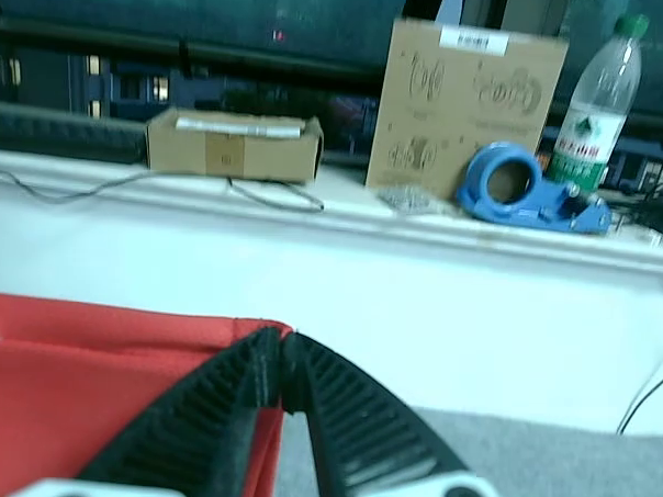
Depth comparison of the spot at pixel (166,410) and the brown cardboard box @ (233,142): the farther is the brown cardboard box @ (233,142).
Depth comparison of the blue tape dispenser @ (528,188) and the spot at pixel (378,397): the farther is the blue tape dispenser @ (528,188).
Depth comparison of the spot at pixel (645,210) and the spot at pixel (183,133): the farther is the spot at pixel (645,210).
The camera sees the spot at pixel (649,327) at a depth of 23.5 inches.
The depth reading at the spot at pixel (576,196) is 22.0 inches.
